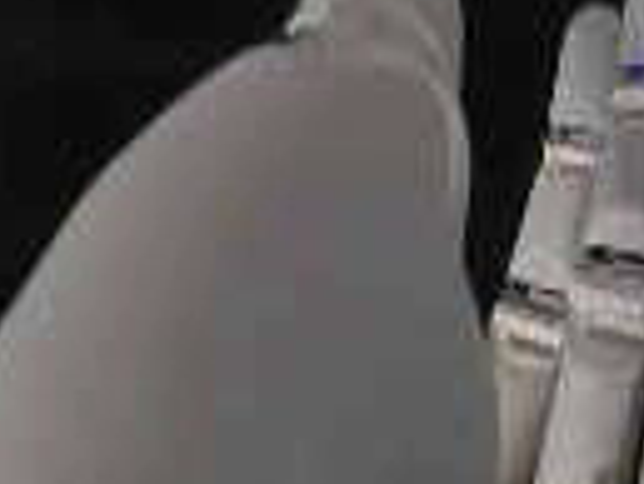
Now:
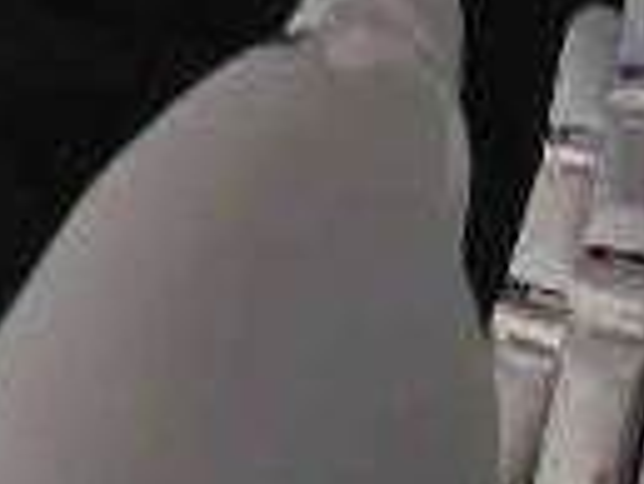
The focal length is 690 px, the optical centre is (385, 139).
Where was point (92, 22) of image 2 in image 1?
[87, 8]
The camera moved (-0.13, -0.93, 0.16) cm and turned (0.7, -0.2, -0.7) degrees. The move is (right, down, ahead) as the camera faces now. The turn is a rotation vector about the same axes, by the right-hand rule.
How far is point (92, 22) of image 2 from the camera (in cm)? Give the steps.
Same point in image 1: (87, 8)
Lens distortion: too large to triangulate
Depth by eye ≈ 87.7 cm
